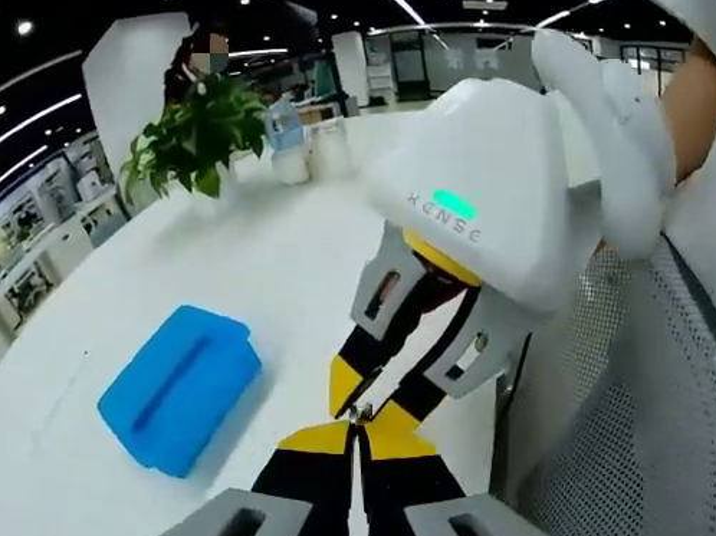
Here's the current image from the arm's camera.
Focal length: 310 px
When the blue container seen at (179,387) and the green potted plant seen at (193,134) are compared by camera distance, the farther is the green potted plant.
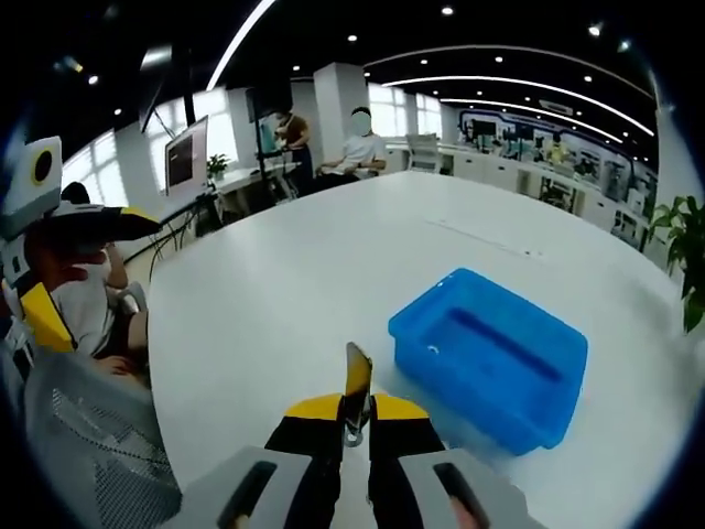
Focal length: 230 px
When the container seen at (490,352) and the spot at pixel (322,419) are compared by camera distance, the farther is the container seen at (490,352).
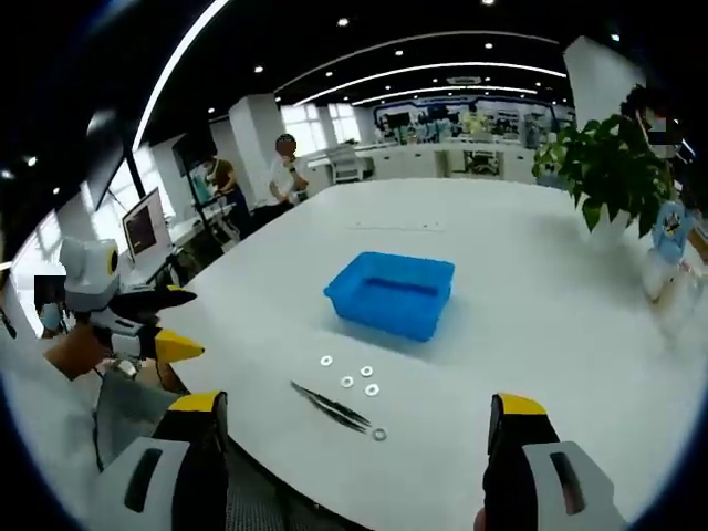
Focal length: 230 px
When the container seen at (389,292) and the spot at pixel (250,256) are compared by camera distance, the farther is the spot at pixel (250,256).
